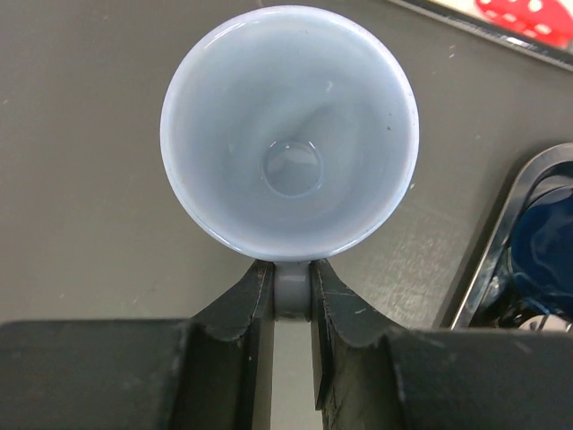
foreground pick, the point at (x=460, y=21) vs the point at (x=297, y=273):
The point at (x=297, y=273).
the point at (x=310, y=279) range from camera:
0.12 meters.
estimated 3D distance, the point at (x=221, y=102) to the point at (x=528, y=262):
0.21 meters.
